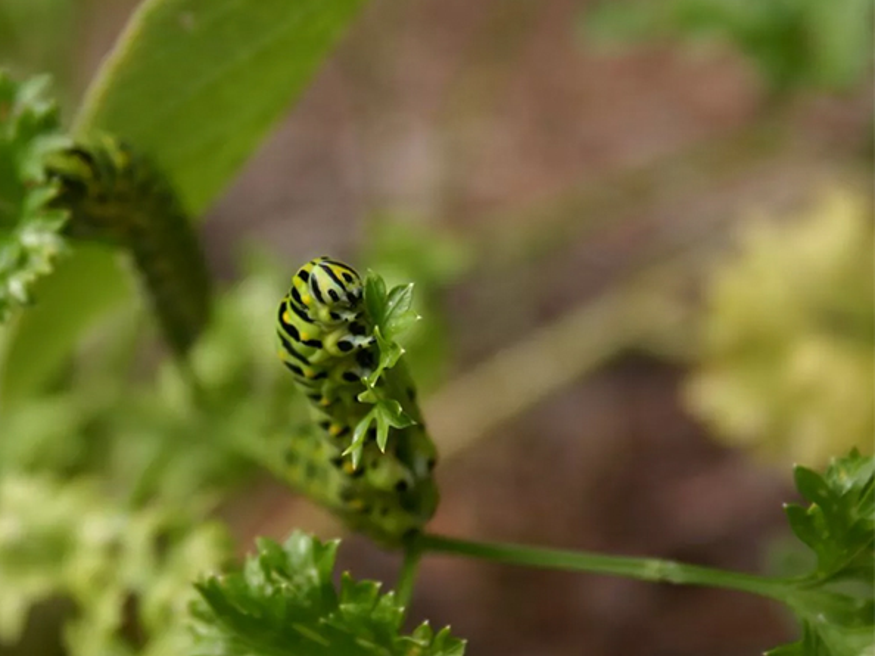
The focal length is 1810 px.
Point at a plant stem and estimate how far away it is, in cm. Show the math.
Pixel: (609, 565)
Endpoints: (420, 541), (785, 588)
Apparent size = √((785 − 420)² + (588 − 541)²) = 368 px
Actual size ≈ 3.2 cm
Distance = focal length × actual size ÷ apparent size = 1810 × 3.2 ÷ 368 = 15.7 cm
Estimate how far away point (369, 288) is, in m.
0.144
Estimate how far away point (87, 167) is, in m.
0.171
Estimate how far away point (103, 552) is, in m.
0.217
